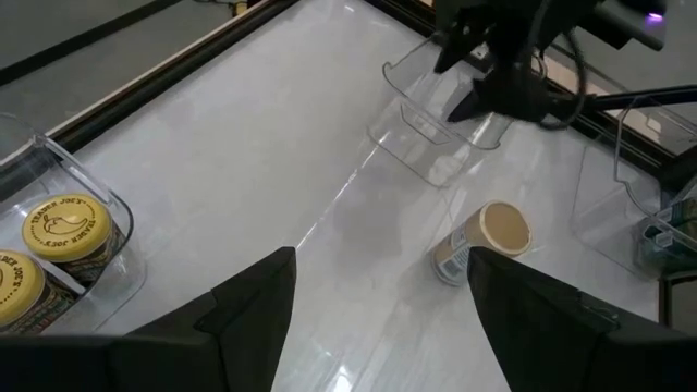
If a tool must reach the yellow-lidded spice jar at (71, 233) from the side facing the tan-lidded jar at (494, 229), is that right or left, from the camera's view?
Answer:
right
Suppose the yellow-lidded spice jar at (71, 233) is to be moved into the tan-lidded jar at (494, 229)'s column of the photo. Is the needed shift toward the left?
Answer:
no
